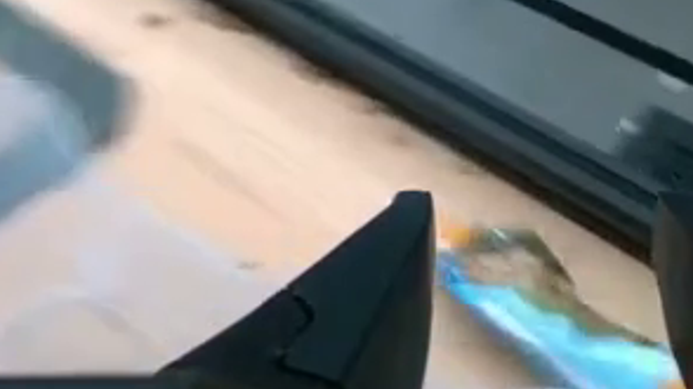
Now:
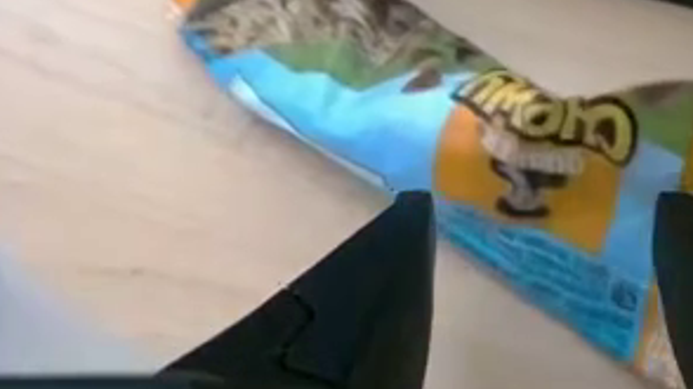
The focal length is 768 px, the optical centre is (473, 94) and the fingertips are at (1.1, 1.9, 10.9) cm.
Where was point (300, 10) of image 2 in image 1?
[538, 275]
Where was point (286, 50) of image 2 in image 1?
[530, 294]
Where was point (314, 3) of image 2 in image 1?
[546, 275]
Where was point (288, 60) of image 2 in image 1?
[534, 301]
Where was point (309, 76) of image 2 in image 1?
[554, 316]
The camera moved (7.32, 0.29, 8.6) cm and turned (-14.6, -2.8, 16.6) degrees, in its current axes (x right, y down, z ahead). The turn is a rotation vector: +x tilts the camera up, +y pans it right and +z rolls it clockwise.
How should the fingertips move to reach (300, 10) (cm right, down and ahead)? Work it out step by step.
Match in image 1: (538, 275)
Lens distortion: small
With the camera's turn undone = (538, 275) rotated by (14.6, 2.8, -16.6) degrees = (594, 48)
Disparity in x = 594 - 300 = 294 px
Pixels from centre = 594 - 473 = 121 px
Depth = (focal length * move right - pixels from centre * move ahead) / disparity = (768 * 7.32 - 121 * 8.6) / 294 = (5621.76 - 1040.6) / 294 = 4581.16 / 294 = 15.6 cm
Right of the camera = (x - centre x) * depth / focal length = (300 - 473) * 15.6 / 768 = -3.5 cm
Down from the camera = (y - centre y) * depth / focal length = (10 - 94) * 15.6 / 768 = -1.7 cm
Offset = (right, down, depth) - fingertips = (-3.5, -1.7, 15.6) - (1.1, 1.9, 10.9) = (-4.6, -3.6, 4.7) cm
Is that point where the fingertips would close? no
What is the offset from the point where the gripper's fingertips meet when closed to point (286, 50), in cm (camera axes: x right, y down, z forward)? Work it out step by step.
Match in image 1: (530, 294)
Lens distortion: small
With the camera's turn undone = (530, 294) rotated by (14.6, 2.8, -16.6) degrees = (591, 68)
Disparity in x = 591 - 286 = 305 px
Pixels from centre = 591 - 473 = 118 px
Depth = (focal length * move right - pixels from centre * move ahead) / disparity = (768 * 7.32 - 118 * 8.6) / 305 = (5621.76 - 1014.8) / 305 = 4606.96 / 305 = 15.1 cm
Right of the camera = (x - centre x) * depth / focal length = (286 - 473) * 15.1 / 768 = -3.7 cm
Down from the camera = (y - centre y) * depth / focal length = (50 - 94) * 15.1 / 768 = -0.9 cm
Offset = (right, down, depth) - fingertips = (-3.7, -0.9, 15.1) - (1.1, 1.9, 10.9) = (-4.8, -2.8, 4.2) cm
Is that point where the fingertips would close? no
